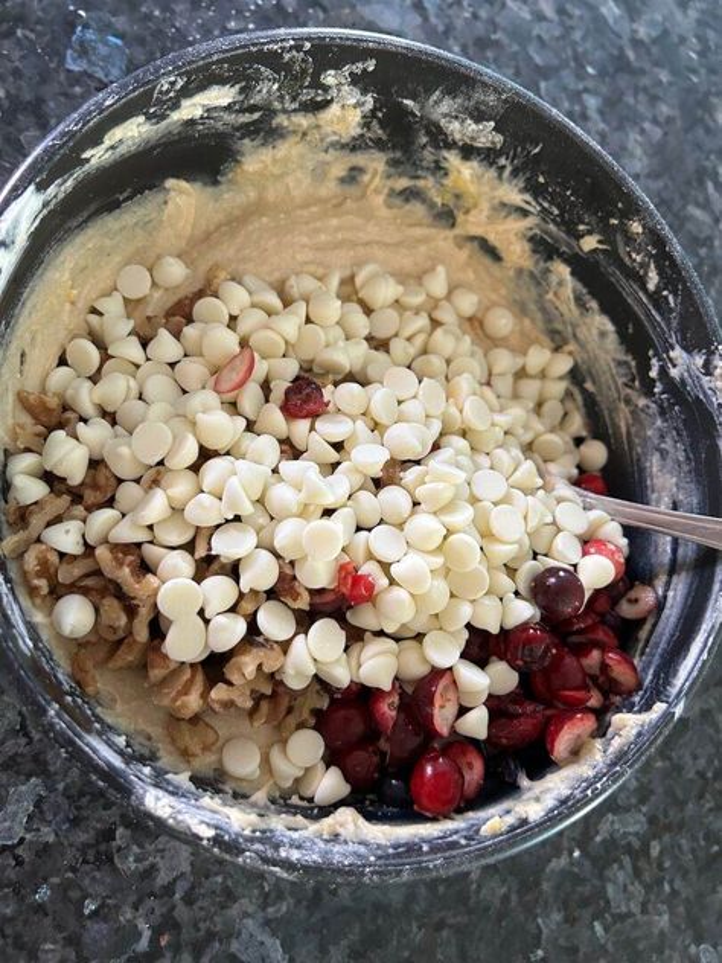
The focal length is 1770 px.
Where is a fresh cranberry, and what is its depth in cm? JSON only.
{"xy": [436, 783], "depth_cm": 41.8}
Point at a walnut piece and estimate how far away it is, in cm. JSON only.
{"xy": [253, 660], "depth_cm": 41.7}
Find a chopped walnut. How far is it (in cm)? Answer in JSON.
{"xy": [305, 709], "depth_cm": 43.1}
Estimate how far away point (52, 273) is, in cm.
42.3
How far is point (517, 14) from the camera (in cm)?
50.2
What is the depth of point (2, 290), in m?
0.396
